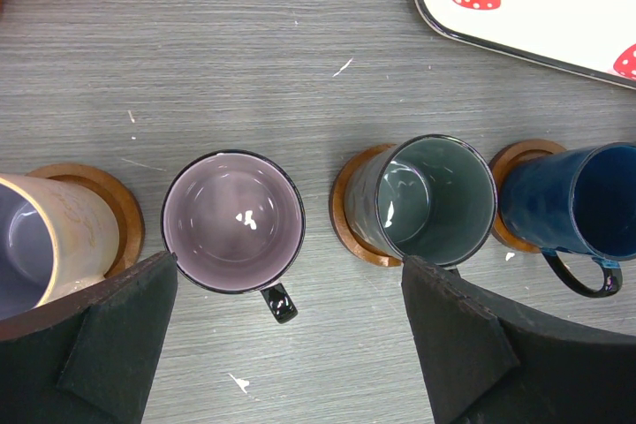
**I'm aiming for the grey-green cup seen at (420, 203): left or right from here? Tell me briefly.**
Should be right.

**Robot, how far are your fingertips from the lilac mug in inches? Tell me briefly.**
Something like 7.0in.

**For the next grasp on the navy cup seen at (585, 198), shift left or shift right? Answer in a sentence.**
Pretty sure it's right.

**Distance from the jaw tips to the navy cup seen at (585, 198) along the approach axis in inches? Tell me briefly.**
Approx. 6.0in.

**Are my fingertips within 6in of the coaster seen at (78, 174)?**
nope

**Along the direction of approach, how far does the grey-green cup seen at (420, 203) lie ahead of the tips in inches? Tell me briefly.**
5.7in ahead.

